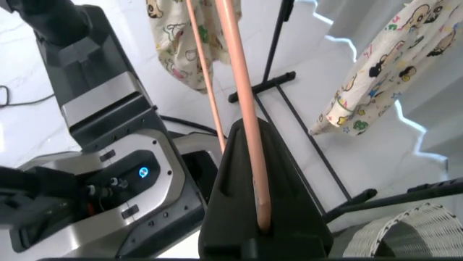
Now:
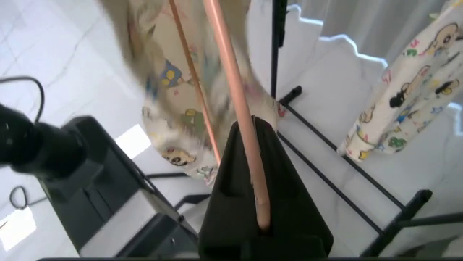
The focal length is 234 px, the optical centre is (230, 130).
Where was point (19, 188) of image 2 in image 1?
[3, 87]
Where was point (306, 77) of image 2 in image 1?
[302, 66]
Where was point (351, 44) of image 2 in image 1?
[351, 49]
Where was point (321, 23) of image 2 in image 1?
[331, 22]
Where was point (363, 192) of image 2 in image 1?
[320, 177]
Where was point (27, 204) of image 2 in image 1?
[7, 104]
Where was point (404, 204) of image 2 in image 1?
[351, 196]
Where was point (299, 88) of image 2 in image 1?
[293, 73]
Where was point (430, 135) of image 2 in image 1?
[392, 146]
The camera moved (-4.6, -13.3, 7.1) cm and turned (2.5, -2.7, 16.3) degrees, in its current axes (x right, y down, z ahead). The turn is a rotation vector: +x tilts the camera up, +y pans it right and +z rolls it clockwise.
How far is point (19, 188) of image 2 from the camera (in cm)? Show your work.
Same point in image 1: (3, 87)
Lens distortion: too large to triangulate
Depth ≈ 116.5 cm
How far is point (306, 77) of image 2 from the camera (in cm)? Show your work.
Same point in image 1: (302, 66)
Lens distortion: small
With the camera's turn undone = (302, 66) rotated by (-2.5, 2.7, -16.3) degrees = (294, 57)
Shift in y = 57 - 77 = -20 px
Pixels from centre = 57 - 130 = -73 px
Depth = (focal length · move down - pixels from centre · move ahead) / shift = (234 · (-13.3) - (-73) · 7.1) / (-20) = (-3112.2 - (-518.3)) / (-20) = -2593.9 / (-20) = 129.7 cm
